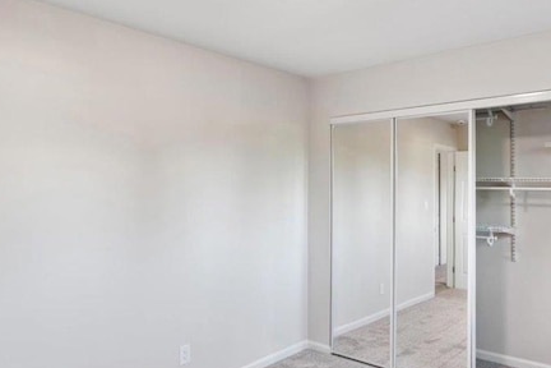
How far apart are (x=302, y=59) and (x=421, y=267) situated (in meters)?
1.93

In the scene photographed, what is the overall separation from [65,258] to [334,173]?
219cm

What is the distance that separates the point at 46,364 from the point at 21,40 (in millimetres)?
1720

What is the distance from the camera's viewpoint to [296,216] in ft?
13.1

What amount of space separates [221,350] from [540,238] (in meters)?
2.59

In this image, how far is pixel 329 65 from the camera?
3.67 meters

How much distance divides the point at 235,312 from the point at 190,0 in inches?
87.1

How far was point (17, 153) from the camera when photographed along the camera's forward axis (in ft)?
8.09

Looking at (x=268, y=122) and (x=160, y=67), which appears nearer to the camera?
(x=160, y=67)

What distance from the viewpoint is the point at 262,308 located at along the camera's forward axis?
12.1ft

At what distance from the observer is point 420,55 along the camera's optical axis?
3275 mm

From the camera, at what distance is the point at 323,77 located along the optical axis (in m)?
4.01

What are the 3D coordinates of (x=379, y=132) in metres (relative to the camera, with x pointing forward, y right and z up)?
(3.64, 0.87, 0.43)

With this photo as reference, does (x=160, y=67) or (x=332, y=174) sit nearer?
(x=160, y=67)

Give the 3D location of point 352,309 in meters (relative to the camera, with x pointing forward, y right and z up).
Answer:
(3.88, 0.69, -1.11)

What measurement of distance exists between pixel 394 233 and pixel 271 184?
3.62 ft

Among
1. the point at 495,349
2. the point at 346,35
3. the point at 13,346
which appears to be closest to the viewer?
the point at 13,346

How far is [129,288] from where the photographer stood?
9.47ft

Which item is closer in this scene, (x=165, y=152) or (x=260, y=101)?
(x=165, y=152)

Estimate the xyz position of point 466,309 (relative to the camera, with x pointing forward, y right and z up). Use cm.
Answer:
(311, 140, -92)

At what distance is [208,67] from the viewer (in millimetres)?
3340

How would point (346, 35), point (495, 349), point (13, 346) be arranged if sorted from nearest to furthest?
1. point (13, 346)
2. point (346, 35)
3. point (495, 349)

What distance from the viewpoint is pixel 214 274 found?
3.35 metres
